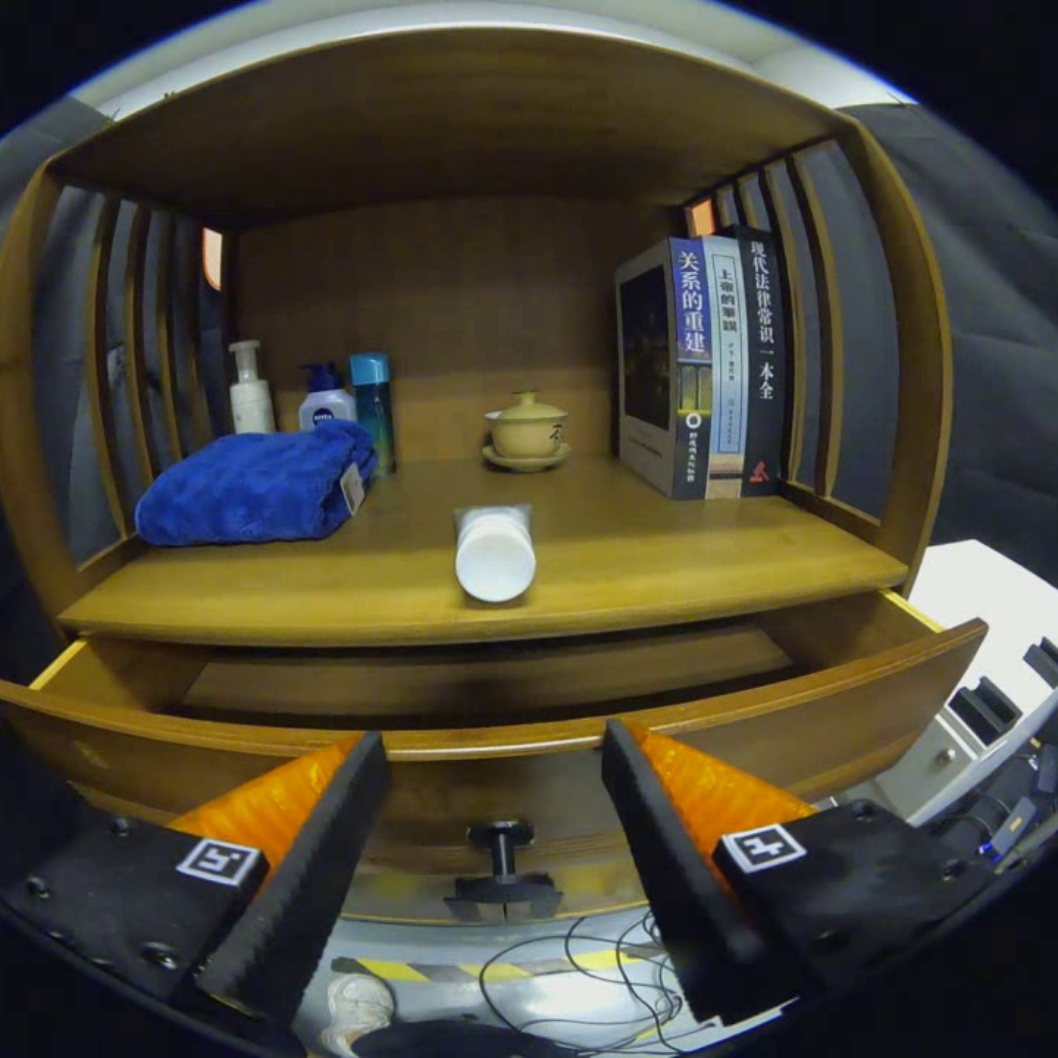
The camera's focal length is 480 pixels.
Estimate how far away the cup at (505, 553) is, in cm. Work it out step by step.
True size ~ 3.8 cm
Edges: (455, 555), (533, 553)
Size in the image = sqrt((533 - 455)**2 + (555 - 553)**2) = 78 px
Depth = focal length * true size / size in the image = 480 * 3.8 / 78 = 23.4 cm
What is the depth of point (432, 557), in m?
0.310
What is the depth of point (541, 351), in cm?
53.2
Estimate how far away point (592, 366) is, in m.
0.541
